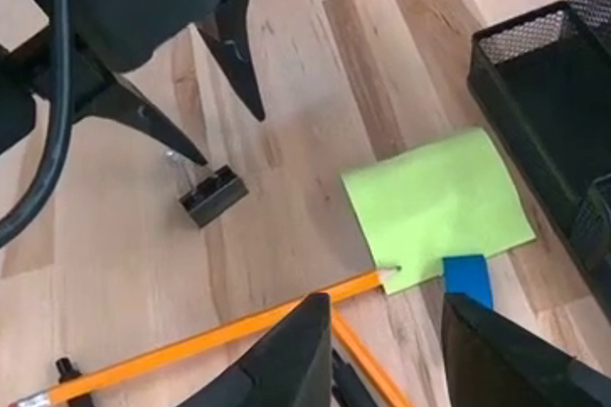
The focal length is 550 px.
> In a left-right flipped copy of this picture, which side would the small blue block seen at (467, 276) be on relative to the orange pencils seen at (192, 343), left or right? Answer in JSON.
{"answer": "left"}
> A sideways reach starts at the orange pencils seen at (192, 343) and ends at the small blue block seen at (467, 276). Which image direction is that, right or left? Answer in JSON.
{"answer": "right"}
